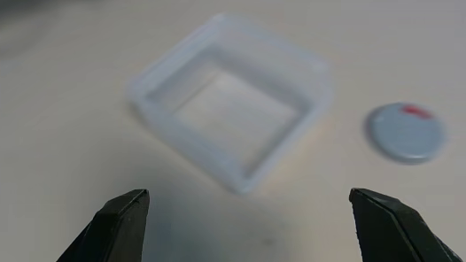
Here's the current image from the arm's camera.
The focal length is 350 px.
Any idea how wide the grey cap is? Answer in cm. Roughly is fine. Answer: 5 centimetres
How far does the camera sit from the grey cap? Answer in cm. Roughly is fine. Answer: 25 centimetres
